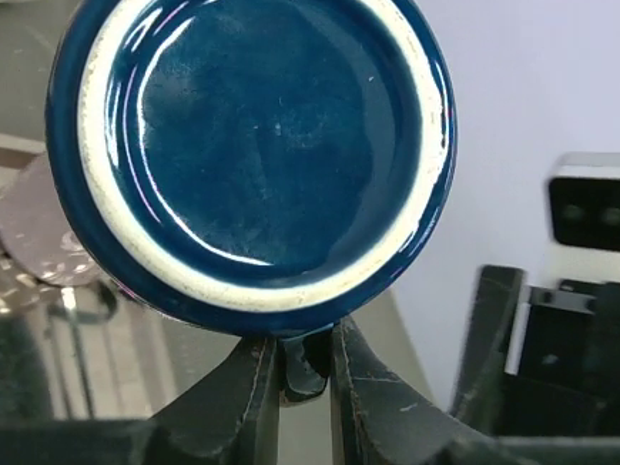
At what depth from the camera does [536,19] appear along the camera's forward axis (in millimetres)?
732

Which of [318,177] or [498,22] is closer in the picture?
[318,177]

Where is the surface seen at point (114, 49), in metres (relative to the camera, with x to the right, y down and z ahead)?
(-0.035, -0.033, 0.101)

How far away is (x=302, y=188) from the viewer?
111mm

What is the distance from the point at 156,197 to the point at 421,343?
76.2 centimetres

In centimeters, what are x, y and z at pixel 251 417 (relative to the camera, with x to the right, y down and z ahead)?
(-0.8, 2.7, 7.9)

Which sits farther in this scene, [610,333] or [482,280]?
[482,280]

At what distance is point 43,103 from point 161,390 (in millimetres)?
240

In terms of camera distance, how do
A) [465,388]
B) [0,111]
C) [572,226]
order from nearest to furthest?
[465,388] < [572,226] < [0,111]

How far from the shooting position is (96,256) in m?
0.103

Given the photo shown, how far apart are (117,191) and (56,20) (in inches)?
18.12

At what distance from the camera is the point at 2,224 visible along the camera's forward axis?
1.161ft

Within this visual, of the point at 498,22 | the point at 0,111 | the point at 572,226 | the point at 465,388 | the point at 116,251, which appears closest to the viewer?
the point at 116,251

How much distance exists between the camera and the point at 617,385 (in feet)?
0.775

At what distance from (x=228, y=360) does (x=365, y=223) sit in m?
0.038

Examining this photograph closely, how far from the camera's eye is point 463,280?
789 millimetres

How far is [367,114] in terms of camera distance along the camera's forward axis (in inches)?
4.45

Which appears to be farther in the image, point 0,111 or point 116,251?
point 0,111

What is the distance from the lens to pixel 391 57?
0.112 meters

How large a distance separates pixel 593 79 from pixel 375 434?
0.748 m

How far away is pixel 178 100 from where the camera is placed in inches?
4.21

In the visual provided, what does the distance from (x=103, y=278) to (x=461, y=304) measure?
53.5 centimetres

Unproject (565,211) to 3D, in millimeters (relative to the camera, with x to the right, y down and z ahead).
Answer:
(122, -10, 267)
